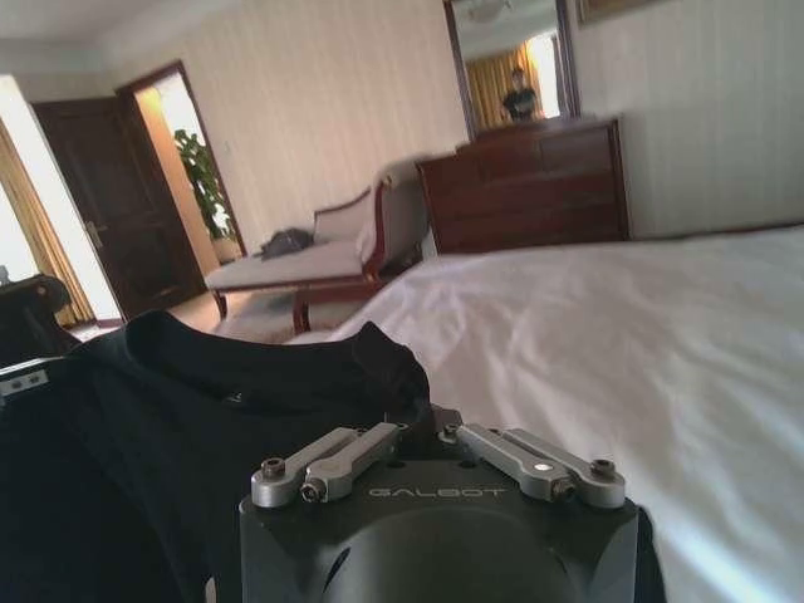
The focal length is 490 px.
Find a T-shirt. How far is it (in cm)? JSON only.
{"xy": [520, 103], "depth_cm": 306.9}
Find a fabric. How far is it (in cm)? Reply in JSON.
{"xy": [648, 357], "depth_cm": 75.7}
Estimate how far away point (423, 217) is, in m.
3.393
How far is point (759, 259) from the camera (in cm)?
105.0
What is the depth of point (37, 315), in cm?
294.6
